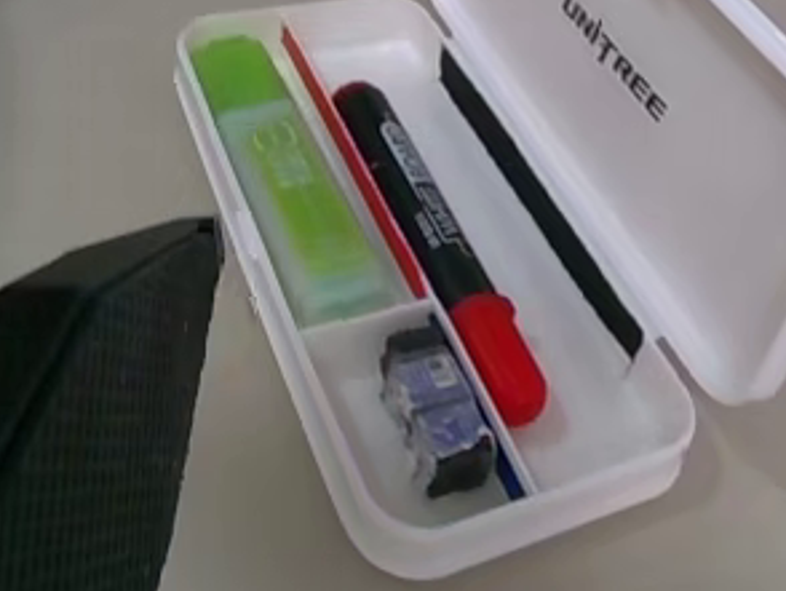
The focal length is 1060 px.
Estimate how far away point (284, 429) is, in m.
0.25
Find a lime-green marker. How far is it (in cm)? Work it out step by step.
Position in the image: (332, 276)
Opposite edges: (248, 196), (323, 162)
Span in the image = sqrt((323 - 248)^2 + (196 - 162)^2) = 82 px
Real span ≈ 2.3 cm
Distance = focal length * real span / span in the image = 1060 * 2.3 / 82 = 29.7 cm
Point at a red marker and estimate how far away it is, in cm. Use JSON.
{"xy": [479, 314], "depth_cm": 26.3}
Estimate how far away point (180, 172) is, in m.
0.32
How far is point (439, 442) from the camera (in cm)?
23.4
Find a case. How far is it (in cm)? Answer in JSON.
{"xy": [653, 169], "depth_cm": 26.6}
